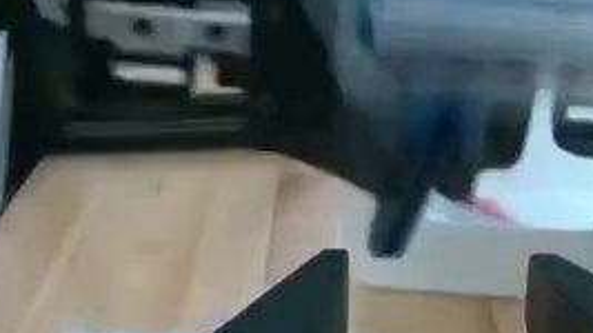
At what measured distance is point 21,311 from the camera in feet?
1.482

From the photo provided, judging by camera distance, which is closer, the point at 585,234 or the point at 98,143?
the point at 585,234

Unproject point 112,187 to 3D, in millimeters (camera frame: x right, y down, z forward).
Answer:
(-138, 16, 573)

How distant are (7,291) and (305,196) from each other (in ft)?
0.670

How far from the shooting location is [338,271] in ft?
0.317

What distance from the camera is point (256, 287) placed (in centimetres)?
45.4

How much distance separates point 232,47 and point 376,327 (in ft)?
0.807

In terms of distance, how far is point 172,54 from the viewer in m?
0.217

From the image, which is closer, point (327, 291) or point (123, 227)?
point (327, 291)

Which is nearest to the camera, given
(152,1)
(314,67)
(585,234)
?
(314,67)

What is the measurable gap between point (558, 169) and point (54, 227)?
1.177 feet

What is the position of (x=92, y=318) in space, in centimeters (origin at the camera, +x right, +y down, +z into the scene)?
(-11.8, 8.9, 44.2)

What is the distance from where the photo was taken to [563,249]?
392mm

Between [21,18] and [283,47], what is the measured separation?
0.428 metres

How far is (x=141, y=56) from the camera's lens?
219 millimetres

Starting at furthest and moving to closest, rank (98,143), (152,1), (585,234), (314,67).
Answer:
(98,143) > (585,234) > (152,1) > (314,67)

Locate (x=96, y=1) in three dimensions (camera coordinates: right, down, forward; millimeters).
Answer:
(-55, -47, 211)

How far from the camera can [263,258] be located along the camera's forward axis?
478 millimetres

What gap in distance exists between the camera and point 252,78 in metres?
0.200

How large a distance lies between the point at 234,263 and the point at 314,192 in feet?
0.320

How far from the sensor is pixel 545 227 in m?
0.387

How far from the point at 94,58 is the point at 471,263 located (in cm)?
26.7

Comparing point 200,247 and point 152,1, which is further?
point 200,247
